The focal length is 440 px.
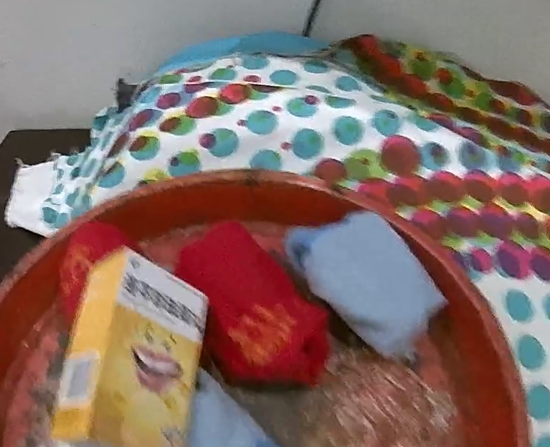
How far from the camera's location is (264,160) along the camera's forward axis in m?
0.338

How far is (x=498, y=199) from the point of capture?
0.323 meters

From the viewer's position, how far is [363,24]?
1.321ft

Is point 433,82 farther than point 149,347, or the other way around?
point 433,82

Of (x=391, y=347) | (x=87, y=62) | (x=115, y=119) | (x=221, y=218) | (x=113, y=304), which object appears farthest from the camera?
(x=87, y=62)

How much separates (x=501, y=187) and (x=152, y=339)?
0.296 m

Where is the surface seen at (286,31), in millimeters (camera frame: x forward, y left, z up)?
(432, -19, 202)

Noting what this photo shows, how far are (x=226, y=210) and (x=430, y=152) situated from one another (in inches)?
6.78

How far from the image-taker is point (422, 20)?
38.0cm

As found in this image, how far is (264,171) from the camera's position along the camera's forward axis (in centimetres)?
27.9

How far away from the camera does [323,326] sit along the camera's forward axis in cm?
22.7

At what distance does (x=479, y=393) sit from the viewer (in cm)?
21.7

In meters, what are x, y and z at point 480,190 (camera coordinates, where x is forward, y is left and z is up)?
(0.327, -0.163, 0.036)

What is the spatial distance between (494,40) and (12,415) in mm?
507

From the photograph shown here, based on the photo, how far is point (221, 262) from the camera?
0.233m

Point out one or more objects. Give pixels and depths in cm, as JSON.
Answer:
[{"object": "red tray", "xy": [503, 357], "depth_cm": 20.5}]

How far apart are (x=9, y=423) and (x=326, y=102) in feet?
1.079

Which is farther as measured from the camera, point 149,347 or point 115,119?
point 115,119
